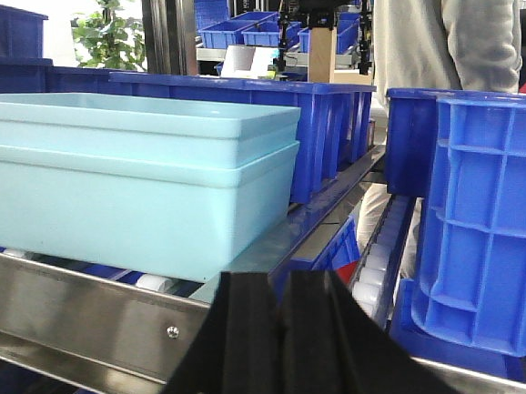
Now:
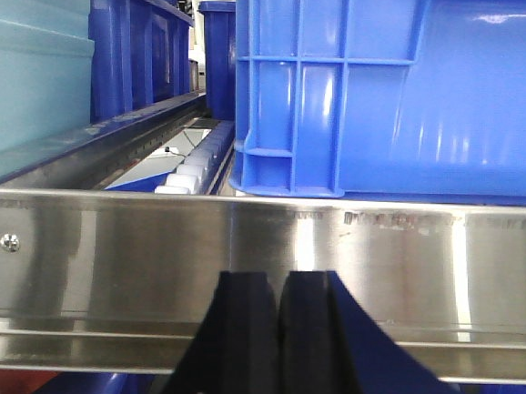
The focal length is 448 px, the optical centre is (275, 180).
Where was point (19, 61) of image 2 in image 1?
[254, 185]
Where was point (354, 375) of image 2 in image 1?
on the gripper
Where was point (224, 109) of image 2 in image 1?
[401, 182]
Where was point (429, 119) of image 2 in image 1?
out of view
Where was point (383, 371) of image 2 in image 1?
on the gripper
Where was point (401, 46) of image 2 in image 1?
out of view
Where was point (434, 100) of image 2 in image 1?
out of view
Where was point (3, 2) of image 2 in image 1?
[250, 148]
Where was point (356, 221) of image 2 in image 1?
out of view
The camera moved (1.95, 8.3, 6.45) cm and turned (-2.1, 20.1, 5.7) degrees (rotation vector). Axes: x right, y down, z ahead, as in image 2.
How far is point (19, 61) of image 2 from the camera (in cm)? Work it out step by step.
In image 1: (254, 185)
Lens distortion: small
Without the rotation = (254, 185) rotated by (2.1, -20.1, -5.7) degrees = (87, 179)
Shift in y = 179 - 61 = 118 px
Pixels from centre = 179 - 180 = -1 px
Depth = (focal length × move down - pixels from centre × move ahead) / shift = (448 × 8.3 - (-1) × 6.45) / 118 = (3718.4 - (-6.45)) / 118 = 3724.85 / 118 = 31.6 cm
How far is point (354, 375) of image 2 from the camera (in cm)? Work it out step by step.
In image 1: it moves with the camera, so can't triangulate
Depth ≈ 7.2 cm
